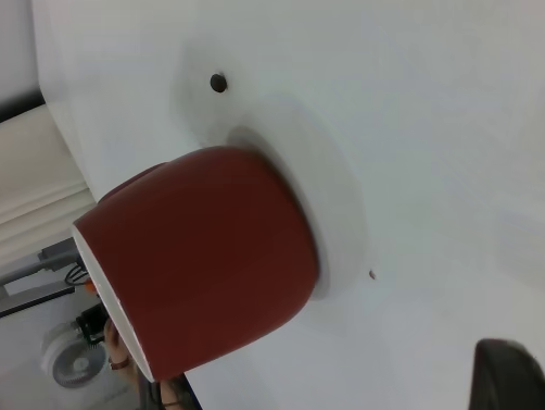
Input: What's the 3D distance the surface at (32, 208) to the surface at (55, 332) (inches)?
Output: Somewhere around 87.4in.
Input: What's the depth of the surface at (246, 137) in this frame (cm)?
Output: I'd say 31.5cm.
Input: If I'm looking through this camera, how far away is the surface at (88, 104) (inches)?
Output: Around 24.7in.
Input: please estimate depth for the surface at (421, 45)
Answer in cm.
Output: The camera is 17.7cm from the surface at (421, 45).
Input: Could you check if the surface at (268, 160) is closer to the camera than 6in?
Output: no
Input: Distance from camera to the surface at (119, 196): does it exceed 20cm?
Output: yes
